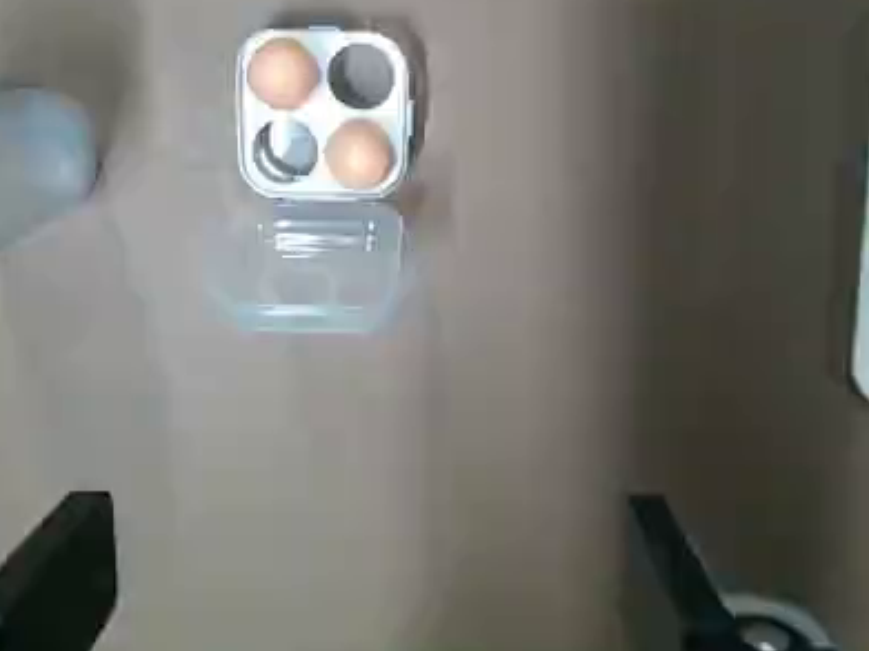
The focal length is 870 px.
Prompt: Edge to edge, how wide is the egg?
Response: approximately 38 millimetres

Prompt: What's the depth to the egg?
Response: approximately 500 millimetres

